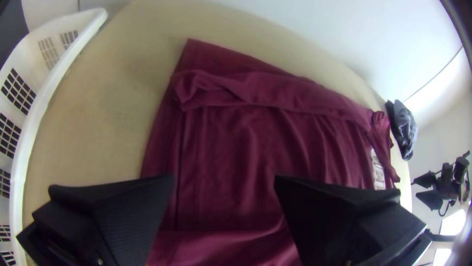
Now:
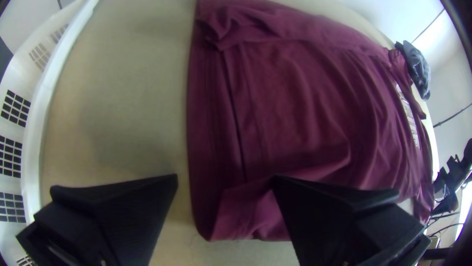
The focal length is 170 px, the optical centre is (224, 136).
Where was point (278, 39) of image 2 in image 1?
[244, 103]
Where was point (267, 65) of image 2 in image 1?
[222, 131]
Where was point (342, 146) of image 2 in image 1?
[276, 214]
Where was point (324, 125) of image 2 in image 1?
[262, 194]
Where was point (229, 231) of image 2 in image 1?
[156, 259]
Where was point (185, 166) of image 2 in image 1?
hidden
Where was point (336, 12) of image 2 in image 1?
[325, 69]
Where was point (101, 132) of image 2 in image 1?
[78, 158]
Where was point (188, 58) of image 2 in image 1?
[156, 113]
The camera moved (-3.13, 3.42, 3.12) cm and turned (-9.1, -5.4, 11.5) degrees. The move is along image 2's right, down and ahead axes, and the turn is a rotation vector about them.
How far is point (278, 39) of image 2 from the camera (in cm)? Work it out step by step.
Match in image 1: (244, 103)
Lens distortion: too large to triangulate
Depth ≈ 16.7 cm
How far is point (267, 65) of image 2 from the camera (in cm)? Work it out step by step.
Match in image 1: (222, 131)
Lens distortion: too large to triangulate
Depth ≈ 15.7 cm
